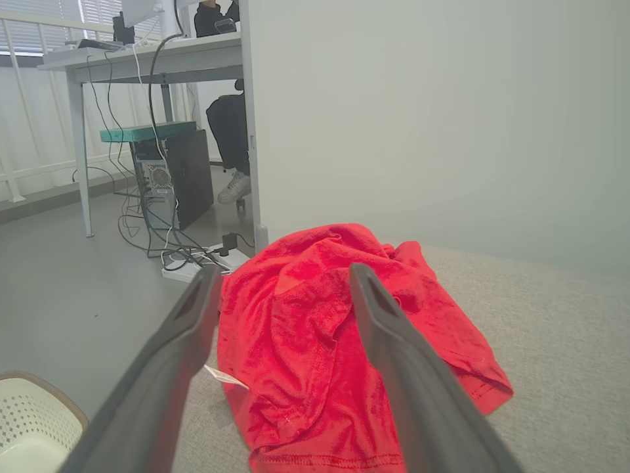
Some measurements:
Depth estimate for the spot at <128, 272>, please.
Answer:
~116.7 cm.
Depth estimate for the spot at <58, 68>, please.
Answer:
~114.9 cm.
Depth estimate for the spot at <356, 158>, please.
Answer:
~81.0 cm.
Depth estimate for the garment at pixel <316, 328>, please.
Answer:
~27.2 cm.
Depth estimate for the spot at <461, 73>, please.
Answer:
~67.3 cm.
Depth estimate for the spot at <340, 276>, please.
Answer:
~27.3 cm.
